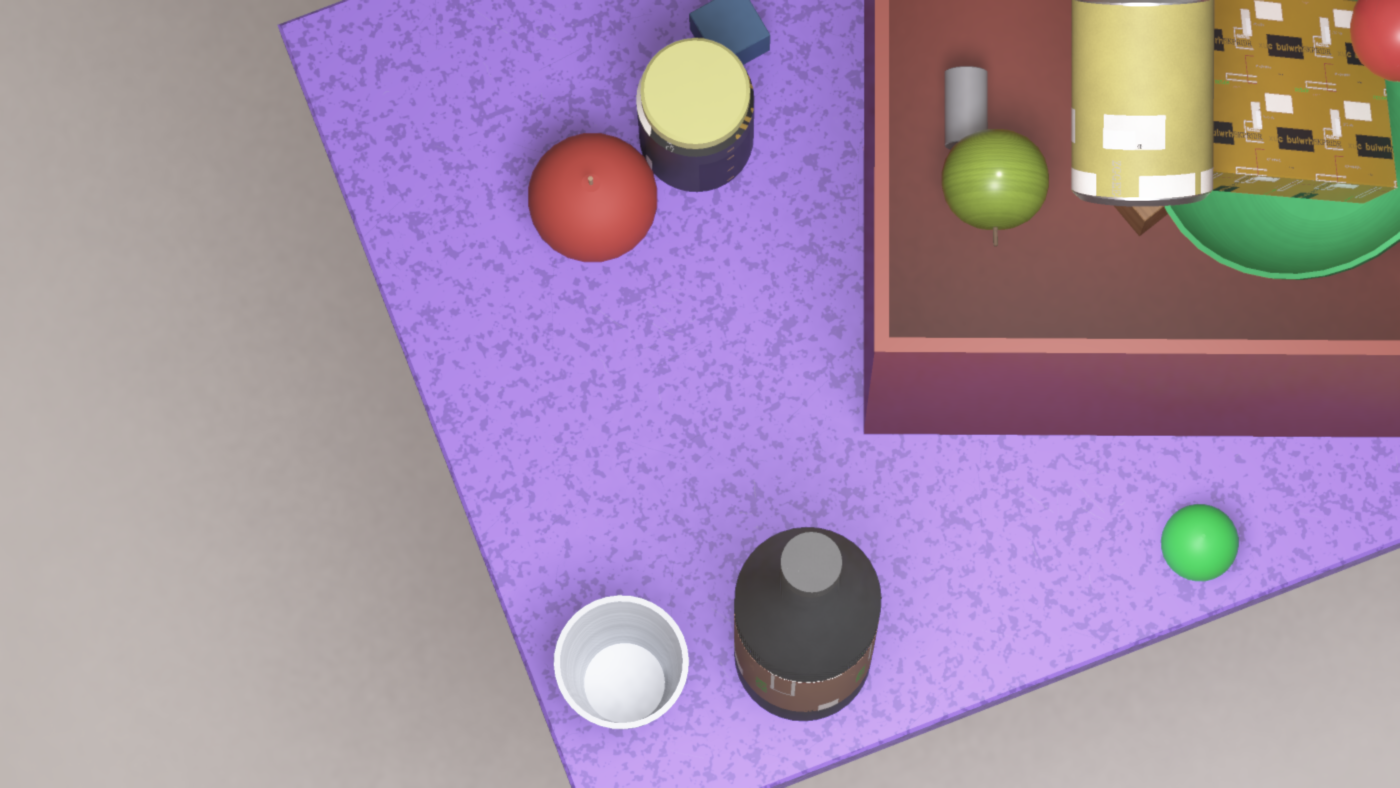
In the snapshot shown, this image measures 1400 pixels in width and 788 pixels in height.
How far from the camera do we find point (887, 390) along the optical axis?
2607 mm

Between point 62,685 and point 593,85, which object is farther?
point 62,685

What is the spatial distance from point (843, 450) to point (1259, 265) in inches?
9.95

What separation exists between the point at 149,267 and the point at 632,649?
2.748 ft

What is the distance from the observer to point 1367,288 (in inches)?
107.79

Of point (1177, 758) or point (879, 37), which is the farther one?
point (1177, 758)

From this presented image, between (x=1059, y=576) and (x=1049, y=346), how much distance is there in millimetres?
236

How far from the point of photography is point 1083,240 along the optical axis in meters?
2.745

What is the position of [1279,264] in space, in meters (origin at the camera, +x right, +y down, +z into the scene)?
(0.316, -0.071, 2.674)

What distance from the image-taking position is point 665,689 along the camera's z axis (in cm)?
268.7

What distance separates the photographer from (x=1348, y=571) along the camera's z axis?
3377 millimetres

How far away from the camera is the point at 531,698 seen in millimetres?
3363

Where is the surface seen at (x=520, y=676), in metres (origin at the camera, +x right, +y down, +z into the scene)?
(-0.123, 0.194, 3.366)

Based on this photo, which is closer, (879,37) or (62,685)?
(879,37)

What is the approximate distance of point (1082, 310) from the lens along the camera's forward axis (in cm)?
273.6

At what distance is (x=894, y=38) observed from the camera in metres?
2.769

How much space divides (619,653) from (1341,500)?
409 millimetres
